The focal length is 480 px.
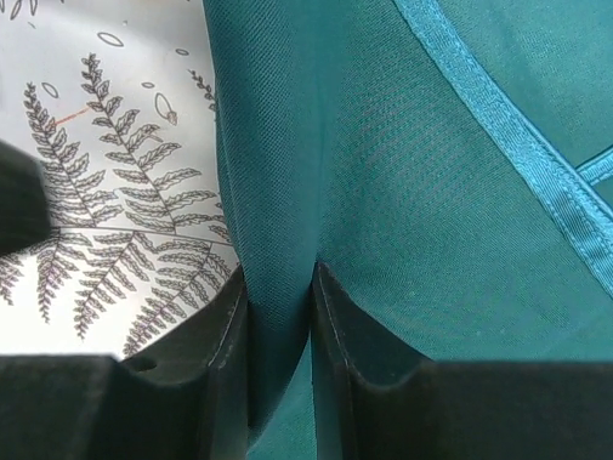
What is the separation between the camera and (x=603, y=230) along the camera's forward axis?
151mm

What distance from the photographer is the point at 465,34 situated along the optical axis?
126 millimetres

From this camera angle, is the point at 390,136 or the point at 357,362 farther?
the point at 390,136

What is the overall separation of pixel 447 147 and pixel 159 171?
84mm

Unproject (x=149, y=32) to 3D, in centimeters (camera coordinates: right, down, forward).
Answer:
(-4.2, -5.3, 12.5)

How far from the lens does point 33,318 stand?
0.513ft

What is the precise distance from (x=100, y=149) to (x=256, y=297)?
6.3 cm

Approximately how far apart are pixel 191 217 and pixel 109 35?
0.056 meters

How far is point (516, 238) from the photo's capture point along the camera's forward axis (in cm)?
15.0

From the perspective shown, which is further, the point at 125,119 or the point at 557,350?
the point at 557,350

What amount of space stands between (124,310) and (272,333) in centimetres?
5.6

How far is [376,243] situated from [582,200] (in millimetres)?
63

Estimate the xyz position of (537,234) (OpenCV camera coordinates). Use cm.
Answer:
(7.1, 0.1, 15.0)

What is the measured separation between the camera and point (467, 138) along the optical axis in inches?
5.40

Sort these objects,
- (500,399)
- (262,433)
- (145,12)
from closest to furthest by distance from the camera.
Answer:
1. (500,399)
2. (145,12)
3. (262,433)

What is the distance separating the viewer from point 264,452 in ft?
0.547

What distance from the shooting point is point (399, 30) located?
0.408 feet

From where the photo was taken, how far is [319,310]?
4.46 inches

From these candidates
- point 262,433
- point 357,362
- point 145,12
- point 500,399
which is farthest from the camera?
point 262,433

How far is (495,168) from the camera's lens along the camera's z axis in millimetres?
141

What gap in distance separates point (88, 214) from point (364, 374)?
10.9 centimetres

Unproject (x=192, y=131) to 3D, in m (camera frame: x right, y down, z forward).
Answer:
(-0.033, -0.028, 0.136)
